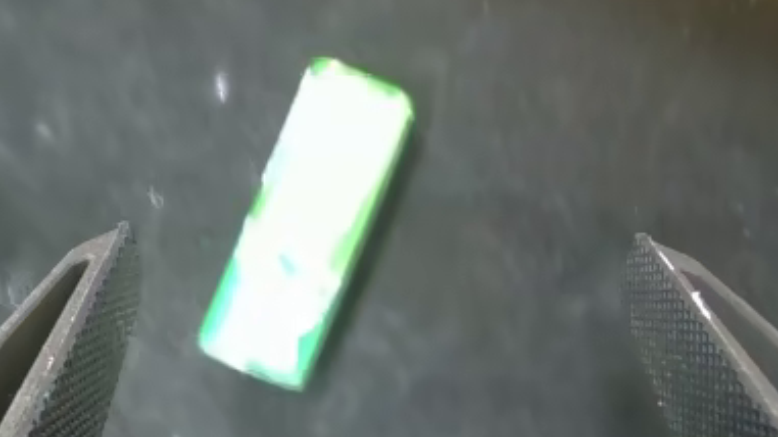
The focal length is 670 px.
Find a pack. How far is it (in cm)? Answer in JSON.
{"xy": [303, 221], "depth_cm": 17.3}
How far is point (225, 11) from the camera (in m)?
0.19
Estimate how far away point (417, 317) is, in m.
0.19
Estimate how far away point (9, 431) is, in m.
0.08
